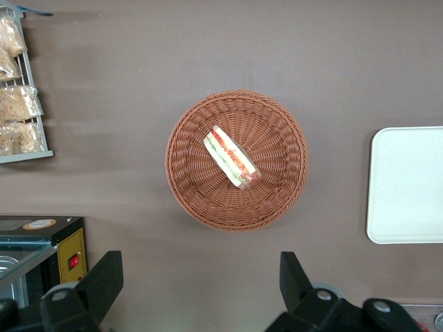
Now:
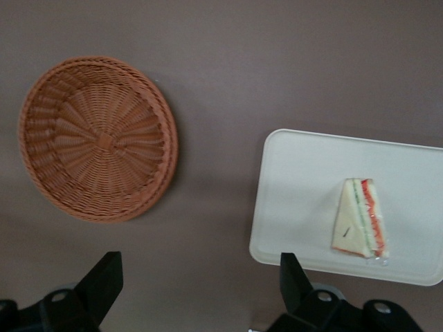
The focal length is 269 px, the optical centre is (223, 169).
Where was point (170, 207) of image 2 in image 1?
[294, 209]
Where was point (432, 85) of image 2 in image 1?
out of view
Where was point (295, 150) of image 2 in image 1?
[397, 143]
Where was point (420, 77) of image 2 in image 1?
out of view
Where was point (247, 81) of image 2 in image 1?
[351, 92]
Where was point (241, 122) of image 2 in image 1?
[349, 127]
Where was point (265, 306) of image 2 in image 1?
[384, 282]
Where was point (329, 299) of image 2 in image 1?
on the gripper
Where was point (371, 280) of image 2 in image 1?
out of view
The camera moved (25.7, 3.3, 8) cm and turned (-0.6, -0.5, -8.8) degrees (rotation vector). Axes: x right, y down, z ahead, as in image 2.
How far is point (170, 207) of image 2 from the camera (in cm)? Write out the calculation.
Same point in image 1: (294, 209)
Lens distortion: small
Without the rotation = (294, 209) rotated by (0.6, 0.5, 8.8) degrees = (290, 217)
Disparity in x = 290 − 170 = 120 px
Pixels from centre = 290 − 223 = 67 px
Depth = (focal length × move right − pixels from centre × move ahead) ÷ disparity = (269 × 25.7 − 67 × 8) ÷ 120 = (6913.3 − 536) ÷ 120 = 6377.3 ÷ 120 = 53.1 cm
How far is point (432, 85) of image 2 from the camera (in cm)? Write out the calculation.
Same point in image 1: out of view, so can't triangulate
Depth ≈ 46.4 cm
